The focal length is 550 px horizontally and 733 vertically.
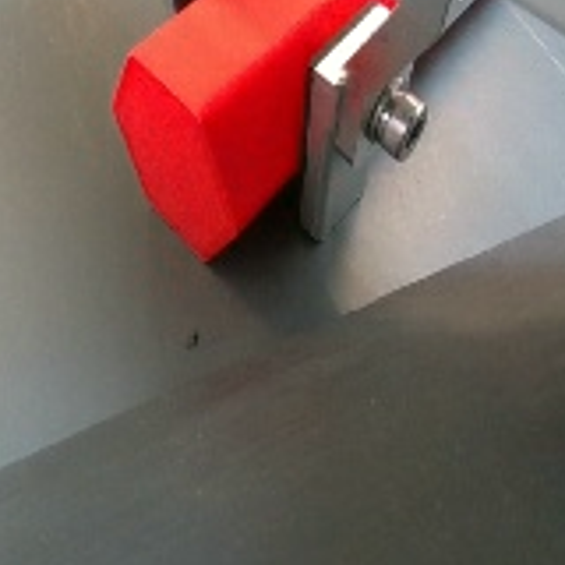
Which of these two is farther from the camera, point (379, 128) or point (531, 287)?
point (379, 128)

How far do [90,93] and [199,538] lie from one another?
0.392ft

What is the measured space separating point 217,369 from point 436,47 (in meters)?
0.11

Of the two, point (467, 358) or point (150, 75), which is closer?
point (467, 358)

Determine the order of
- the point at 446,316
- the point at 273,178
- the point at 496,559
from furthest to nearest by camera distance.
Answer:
the point at 273,178, the point at 446,316, the point at 496,559

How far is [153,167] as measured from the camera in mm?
129

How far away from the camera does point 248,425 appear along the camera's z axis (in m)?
0.09

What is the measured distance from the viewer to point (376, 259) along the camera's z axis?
0.14m

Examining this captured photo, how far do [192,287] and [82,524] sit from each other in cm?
6.1

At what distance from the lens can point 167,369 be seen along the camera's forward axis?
0.393 ft

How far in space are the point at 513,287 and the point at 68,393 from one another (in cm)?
9.1

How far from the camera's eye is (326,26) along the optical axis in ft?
0.42

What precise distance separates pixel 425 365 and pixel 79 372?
2.85 inches

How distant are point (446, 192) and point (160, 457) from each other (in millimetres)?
96

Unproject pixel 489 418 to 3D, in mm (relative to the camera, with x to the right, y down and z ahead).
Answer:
(25, 12, 69)

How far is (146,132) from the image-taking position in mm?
125

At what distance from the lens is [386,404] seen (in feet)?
0.26

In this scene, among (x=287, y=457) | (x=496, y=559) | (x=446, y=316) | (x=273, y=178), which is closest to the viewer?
(x=496, y=559)

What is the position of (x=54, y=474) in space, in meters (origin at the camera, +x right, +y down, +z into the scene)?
(-0.038, 0.024, 0.090)

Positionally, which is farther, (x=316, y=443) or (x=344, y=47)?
(x=344, y=47)

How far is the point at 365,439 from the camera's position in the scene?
73 millimetres

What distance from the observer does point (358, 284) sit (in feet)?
0.44

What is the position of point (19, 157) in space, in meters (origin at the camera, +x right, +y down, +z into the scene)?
(-0.071, -0.025, 0.141)
